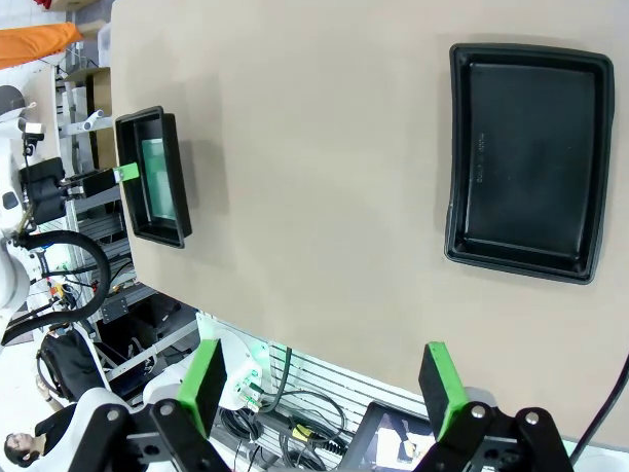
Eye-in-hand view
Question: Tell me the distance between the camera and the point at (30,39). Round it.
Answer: ~151 cm

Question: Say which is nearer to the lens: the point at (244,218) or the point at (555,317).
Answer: the point at (555,317)

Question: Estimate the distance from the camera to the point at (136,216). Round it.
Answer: ~54 cm

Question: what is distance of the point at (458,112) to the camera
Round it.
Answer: ~27 cm

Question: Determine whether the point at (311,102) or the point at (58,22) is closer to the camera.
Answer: the point at (311,102)

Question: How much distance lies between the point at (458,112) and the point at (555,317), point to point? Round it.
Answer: ~22 cm

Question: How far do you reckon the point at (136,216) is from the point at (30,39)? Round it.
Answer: ~211 cm

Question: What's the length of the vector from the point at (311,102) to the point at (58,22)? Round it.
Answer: ~326 cm

